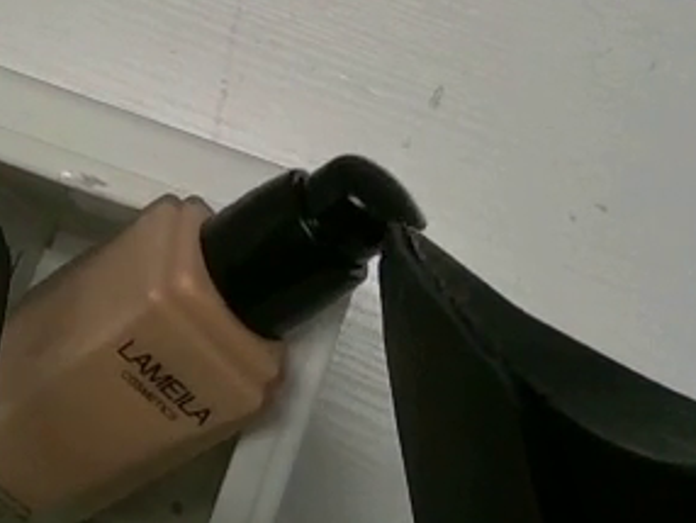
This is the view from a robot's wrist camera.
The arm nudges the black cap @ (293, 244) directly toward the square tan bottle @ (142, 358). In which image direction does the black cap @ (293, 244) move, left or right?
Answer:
left
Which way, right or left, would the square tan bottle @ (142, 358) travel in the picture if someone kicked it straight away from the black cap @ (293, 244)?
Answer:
left
